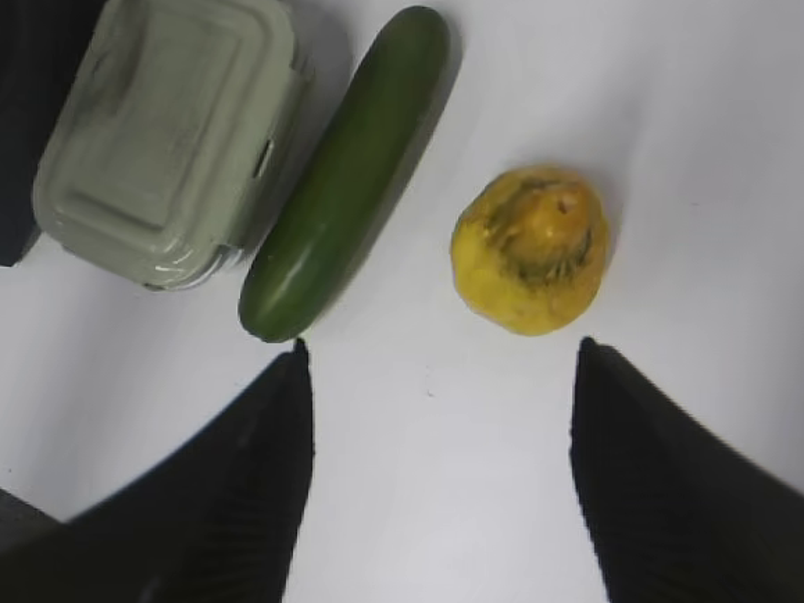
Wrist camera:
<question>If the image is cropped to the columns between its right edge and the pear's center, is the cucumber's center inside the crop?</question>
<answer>no</answer>
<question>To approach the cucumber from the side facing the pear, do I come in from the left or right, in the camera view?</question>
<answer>right</answer>
